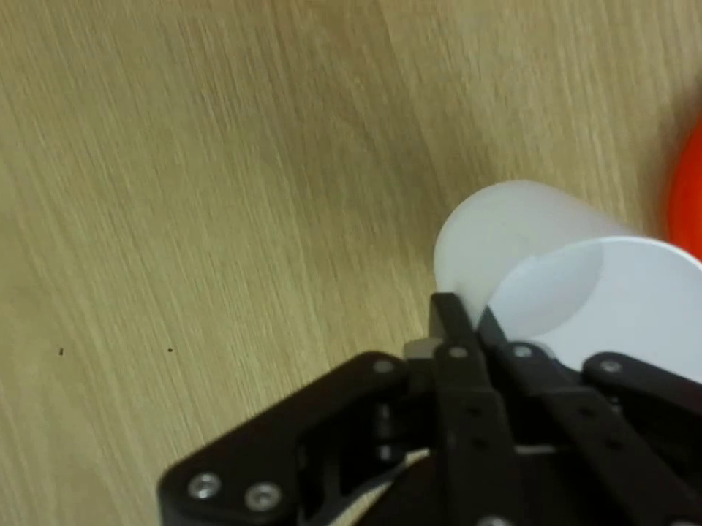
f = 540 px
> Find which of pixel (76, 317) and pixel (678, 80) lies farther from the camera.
pixel (76, 317)
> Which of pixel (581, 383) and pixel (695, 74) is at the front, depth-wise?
pixel (581, 383)
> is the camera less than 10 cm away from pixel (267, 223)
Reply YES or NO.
NO
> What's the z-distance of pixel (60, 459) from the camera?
32.2 cm
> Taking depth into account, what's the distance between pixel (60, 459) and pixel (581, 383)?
31.5 cm
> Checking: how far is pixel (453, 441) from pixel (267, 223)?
19.7 cm
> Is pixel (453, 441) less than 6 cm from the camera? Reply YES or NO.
NO
